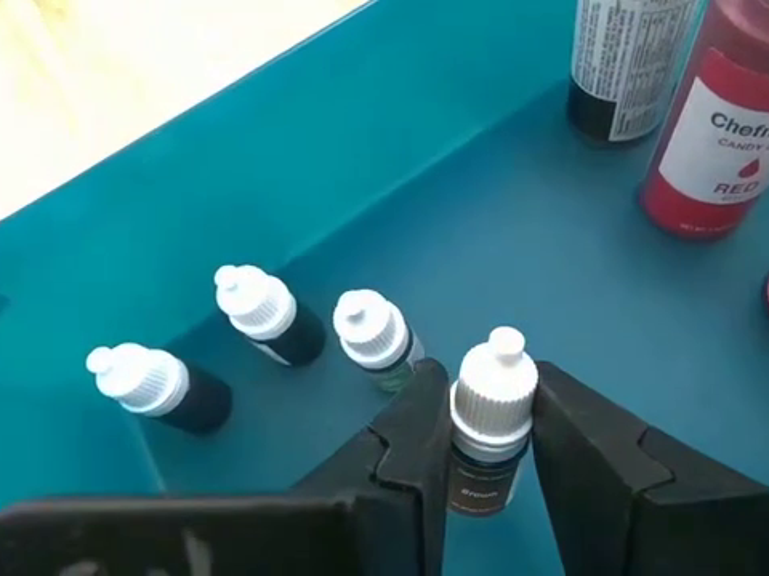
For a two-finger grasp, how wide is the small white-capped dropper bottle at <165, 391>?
Maybe 17 mm.
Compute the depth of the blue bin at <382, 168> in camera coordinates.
About 186 mm.
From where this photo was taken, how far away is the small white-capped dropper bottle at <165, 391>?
About 139 mm from the camera.
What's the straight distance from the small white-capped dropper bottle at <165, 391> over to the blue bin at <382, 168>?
roughly 100 mm
